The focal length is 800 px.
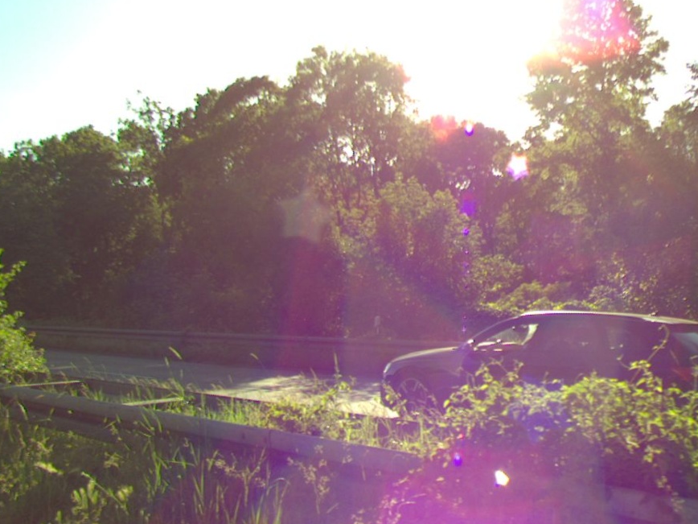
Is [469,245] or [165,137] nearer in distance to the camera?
[469,245]

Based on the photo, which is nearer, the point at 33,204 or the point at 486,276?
the point at 486,276

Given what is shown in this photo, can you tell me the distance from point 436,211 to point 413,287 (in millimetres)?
2464

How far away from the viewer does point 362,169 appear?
58.2m

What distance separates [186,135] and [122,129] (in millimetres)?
5406

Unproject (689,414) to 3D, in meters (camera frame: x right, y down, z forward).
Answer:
(3.35, 1.45, 7.50)

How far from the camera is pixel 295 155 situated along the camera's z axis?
53099mm

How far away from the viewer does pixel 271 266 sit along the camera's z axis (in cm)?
2661

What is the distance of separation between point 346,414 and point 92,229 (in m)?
43.5

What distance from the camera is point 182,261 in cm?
5061

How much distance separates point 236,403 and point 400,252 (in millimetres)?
13161

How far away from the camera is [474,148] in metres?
78.8

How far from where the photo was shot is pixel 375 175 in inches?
2270

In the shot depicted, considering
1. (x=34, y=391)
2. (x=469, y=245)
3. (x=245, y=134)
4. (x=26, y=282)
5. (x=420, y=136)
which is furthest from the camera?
(x=420, y=136)

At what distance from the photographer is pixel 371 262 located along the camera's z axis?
2546 cm

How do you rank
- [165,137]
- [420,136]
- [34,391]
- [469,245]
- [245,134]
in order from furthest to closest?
[420,136]
[165,137]
[245,134]
[469,245]
[34,391]

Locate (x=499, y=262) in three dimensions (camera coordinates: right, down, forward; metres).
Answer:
(5.20, 0.01, 27.26)

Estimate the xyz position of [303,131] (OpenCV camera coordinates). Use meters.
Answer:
(-2.64, -7.68, 49.87)

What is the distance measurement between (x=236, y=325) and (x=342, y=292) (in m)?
5.84

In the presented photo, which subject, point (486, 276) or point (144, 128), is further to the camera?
point (144, 128)

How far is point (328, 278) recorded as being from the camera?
84.9ft

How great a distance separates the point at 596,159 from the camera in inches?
1635

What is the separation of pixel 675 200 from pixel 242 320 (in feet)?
82.3
